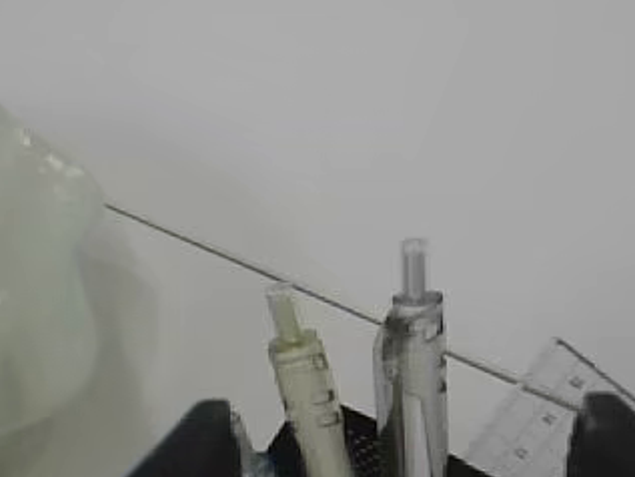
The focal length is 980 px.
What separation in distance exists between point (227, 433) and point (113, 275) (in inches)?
11.21

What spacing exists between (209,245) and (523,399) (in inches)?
8.55

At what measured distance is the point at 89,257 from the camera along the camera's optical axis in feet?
1.285

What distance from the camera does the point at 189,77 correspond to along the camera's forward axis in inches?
17.96

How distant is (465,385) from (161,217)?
0.142m

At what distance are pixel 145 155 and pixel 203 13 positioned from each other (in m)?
0.099

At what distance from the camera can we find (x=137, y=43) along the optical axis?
47.3cm

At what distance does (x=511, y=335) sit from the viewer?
0.353 meters

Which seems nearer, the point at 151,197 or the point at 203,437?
the point at 203,437

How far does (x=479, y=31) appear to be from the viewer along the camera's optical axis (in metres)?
0.465

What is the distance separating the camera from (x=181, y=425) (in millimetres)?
109

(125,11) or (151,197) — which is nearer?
(151,197)

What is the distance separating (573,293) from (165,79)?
21.1cm

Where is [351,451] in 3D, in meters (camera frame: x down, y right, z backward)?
(0.048, 0.008, -0.223)

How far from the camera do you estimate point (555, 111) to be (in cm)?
42.7

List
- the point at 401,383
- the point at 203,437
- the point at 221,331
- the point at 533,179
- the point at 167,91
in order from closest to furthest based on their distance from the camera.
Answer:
the point at 203,437 < the point at 401,383 < the point at 221,331 < the point at 533,179 < the point at 167,91

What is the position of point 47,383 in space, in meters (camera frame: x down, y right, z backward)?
(0.045, -0.084, -0.319)

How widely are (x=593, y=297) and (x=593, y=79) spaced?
4.90 inches

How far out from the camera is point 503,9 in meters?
0.475

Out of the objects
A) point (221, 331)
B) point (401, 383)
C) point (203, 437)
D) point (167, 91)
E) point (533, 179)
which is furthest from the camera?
point (167, 91)

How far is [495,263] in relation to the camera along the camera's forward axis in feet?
1.230

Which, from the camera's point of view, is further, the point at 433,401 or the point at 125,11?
the point at 125,11

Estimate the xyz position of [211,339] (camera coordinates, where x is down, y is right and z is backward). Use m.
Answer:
(0.037, -0.038, -0.362)
